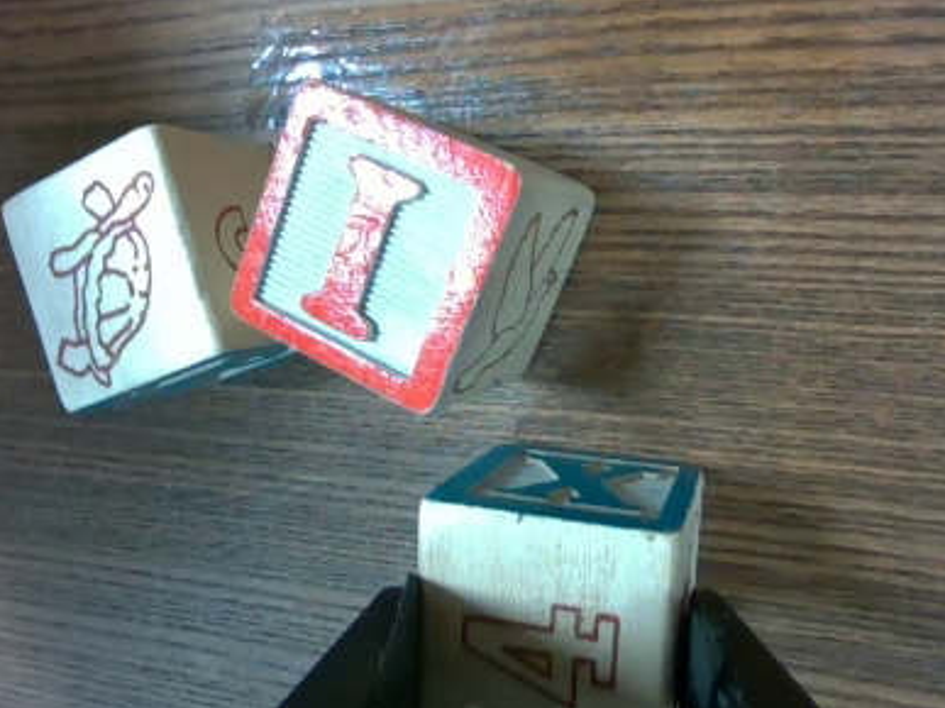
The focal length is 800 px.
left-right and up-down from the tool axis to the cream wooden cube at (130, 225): 5.3 cm left; 4.3 cm up.
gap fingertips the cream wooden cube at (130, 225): 7.2 cm.
